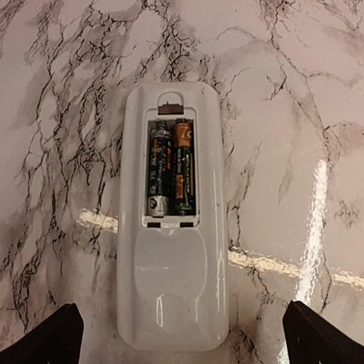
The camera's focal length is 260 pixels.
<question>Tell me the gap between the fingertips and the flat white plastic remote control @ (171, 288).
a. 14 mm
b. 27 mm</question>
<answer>a</answer>
